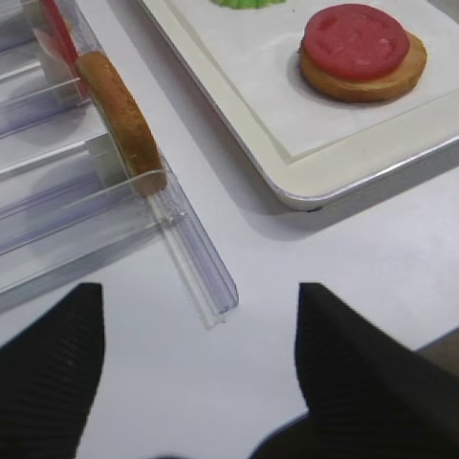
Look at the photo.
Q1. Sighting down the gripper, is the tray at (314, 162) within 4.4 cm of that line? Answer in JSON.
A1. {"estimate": false}

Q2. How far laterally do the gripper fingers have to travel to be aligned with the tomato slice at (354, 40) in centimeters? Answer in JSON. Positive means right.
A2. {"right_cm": 12.6}

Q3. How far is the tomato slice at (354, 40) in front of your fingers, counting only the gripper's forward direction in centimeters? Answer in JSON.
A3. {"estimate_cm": 29.7}

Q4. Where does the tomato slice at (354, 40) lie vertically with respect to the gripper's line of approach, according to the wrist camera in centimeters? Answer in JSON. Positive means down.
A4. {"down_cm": -5.7}

